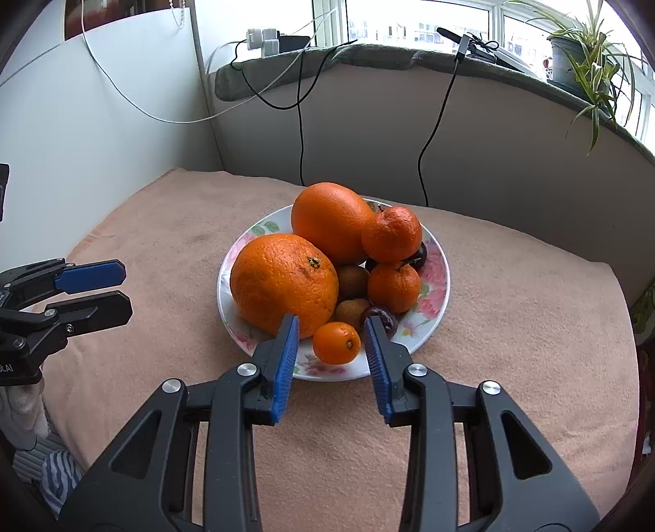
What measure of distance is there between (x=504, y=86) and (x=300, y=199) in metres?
0.338

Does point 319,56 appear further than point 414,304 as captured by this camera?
Yes

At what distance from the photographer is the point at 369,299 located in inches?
6.86

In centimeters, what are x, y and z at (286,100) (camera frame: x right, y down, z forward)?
(-7.9, -29.0, 39.2)

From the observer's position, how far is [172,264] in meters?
0.246

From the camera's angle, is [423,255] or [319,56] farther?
[319,56]

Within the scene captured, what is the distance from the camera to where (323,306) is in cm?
15.1

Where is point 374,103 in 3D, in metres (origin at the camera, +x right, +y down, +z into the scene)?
(0.070, -0.243, 0.337)

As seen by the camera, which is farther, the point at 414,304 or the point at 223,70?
the point at 223,70

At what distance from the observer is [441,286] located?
166mm

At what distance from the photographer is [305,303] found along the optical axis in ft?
0.466

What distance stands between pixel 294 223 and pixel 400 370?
149 millimetres

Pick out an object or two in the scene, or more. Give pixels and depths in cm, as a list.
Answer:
- small orange kumquat (337,343): 12.5 cm
- flowered white plate (438,282): 17.0 cm

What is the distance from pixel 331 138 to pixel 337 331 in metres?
0.375

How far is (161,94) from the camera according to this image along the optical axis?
0.352 m

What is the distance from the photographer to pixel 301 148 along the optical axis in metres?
0.440

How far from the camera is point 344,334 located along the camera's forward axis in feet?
0.417

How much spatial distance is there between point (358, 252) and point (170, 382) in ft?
0.493
